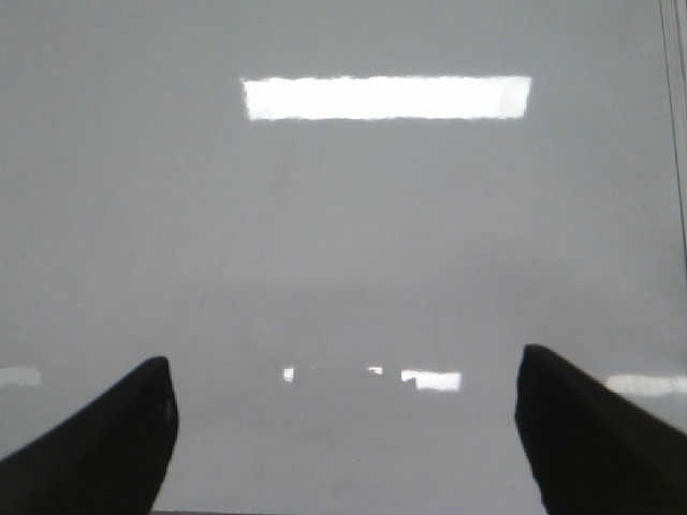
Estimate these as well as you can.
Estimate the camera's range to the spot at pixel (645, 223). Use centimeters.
Approx. 35.5 cm.

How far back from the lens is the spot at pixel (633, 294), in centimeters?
Approx. 35.0 cm.

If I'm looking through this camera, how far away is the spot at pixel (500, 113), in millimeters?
Approx. 362 mm.

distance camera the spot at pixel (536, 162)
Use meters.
Approx. 0.359 m.

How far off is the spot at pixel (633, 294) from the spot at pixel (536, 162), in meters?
Approx. 0.108 m.

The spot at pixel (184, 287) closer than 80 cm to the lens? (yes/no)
Yes.

